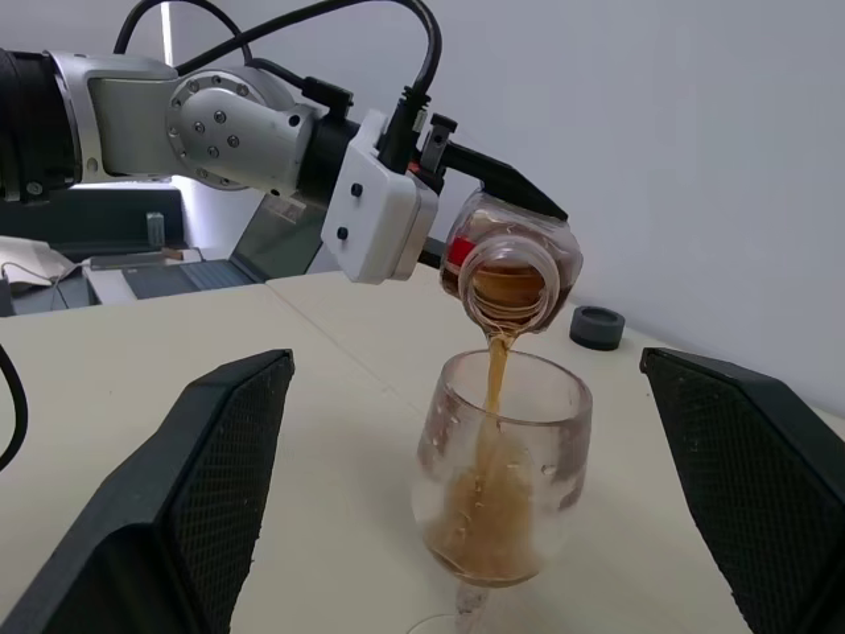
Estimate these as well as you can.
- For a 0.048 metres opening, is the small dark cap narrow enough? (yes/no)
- no
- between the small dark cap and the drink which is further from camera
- the small dark cap
